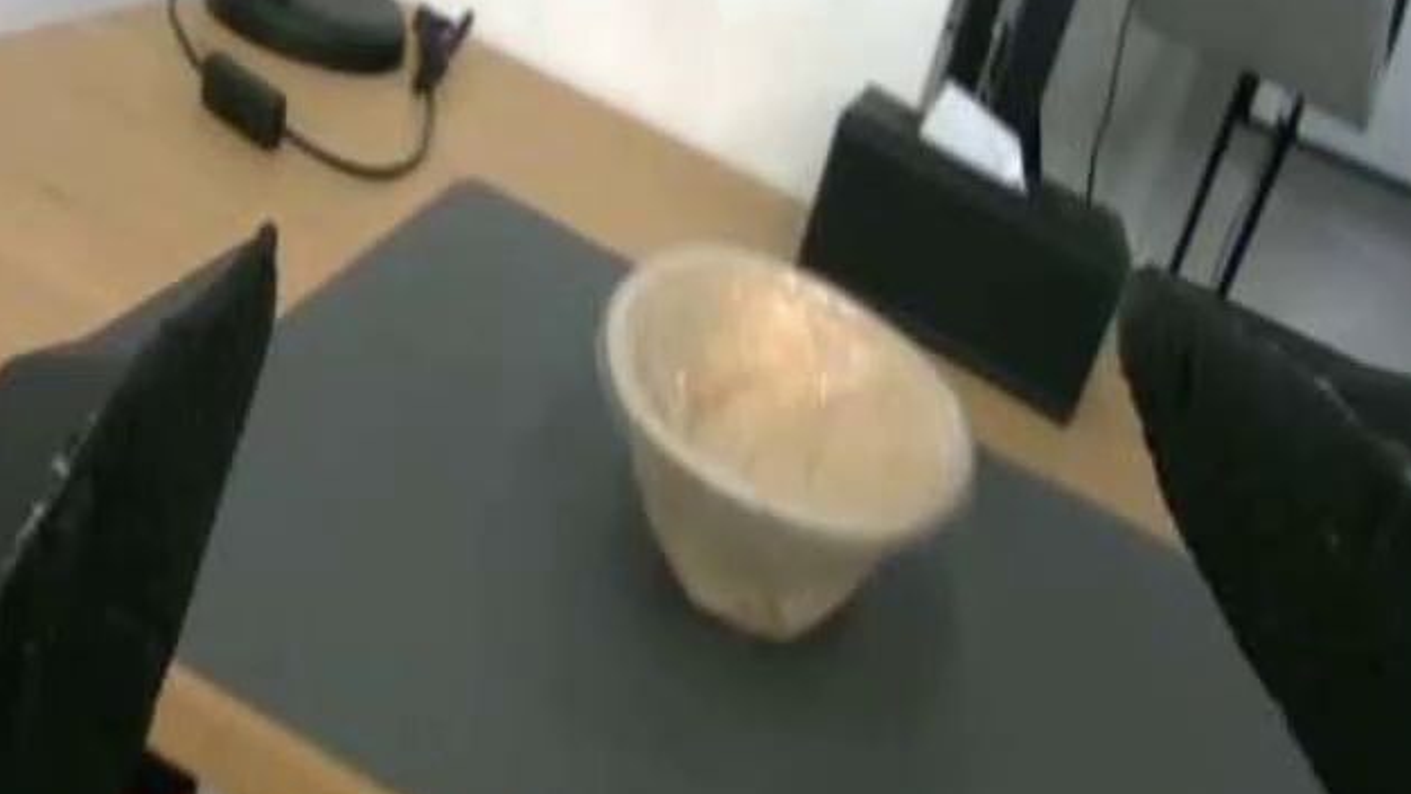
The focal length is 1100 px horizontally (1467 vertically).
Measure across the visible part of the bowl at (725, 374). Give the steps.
Real size ≈ 14.9 cm
Edges: (636, 264), (880, 565)
Size in the image = √((880 − 636)² + (565 − 264)²) = 387 px
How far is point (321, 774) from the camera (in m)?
0.334
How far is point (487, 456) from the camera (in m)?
0.474
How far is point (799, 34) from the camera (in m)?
0.901
